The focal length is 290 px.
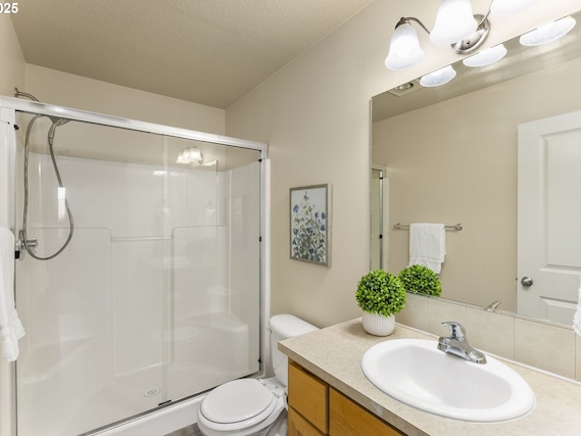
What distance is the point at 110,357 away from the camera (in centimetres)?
209

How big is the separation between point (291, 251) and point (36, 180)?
5.25 feet

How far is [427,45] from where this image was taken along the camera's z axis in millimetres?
1242

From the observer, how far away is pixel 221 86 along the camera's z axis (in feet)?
8.04

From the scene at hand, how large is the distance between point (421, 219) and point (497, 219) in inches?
11.6

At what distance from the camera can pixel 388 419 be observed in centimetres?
74

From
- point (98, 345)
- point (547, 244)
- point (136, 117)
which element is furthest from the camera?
point (136, 117)

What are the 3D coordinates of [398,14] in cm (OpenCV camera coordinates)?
(50, -93, 133)

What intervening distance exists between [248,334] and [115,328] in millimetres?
964

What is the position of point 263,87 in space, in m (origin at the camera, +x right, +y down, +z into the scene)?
(-0.21, -1.05, 2.35)

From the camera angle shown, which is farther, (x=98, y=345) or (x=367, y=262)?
(x=98, y=345)

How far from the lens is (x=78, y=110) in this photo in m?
1.66

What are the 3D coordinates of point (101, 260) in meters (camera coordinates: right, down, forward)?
(-1.34, 0.30, 2.12)

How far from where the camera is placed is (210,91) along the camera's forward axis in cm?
256

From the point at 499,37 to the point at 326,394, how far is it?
1.37 metres

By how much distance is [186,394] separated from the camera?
2.09 metres

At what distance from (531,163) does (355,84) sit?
2.97 ft

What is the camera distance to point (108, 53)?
1983 millimetres

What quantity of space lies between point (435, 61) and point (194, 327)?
227cm

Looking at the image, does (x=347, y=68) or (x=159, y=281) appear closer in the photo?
(x=347, y=68)

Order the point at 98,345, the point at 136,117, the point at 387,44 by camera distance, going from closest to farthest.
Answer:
the point at 387,44
the point at 98,345
the point at 136,117

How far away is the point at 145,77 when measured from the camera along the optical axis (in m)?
2.32
